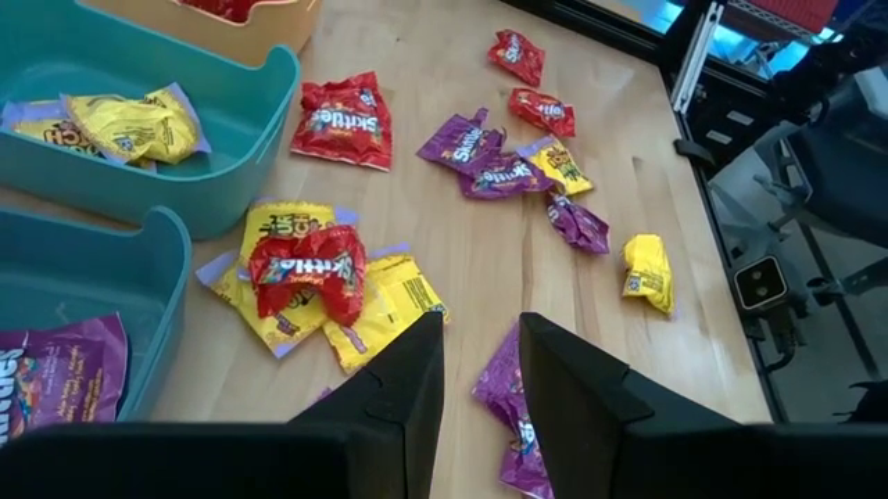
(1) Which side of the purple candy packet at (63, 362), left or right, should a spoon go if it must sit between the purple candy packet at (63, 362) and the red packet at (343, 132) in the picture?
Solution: right
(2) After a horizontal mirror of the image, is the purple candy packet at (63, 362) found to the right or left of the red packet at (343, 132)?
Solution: right
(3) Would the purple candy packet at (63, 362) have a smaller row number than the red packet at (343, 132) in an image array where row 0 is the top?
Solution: no
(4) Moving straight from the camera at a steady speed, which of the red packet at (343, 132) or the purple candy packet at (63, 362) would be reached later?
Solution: the red packet
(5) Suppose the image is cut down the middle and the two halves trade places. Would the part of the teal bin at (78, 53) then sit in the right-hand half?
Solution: yes
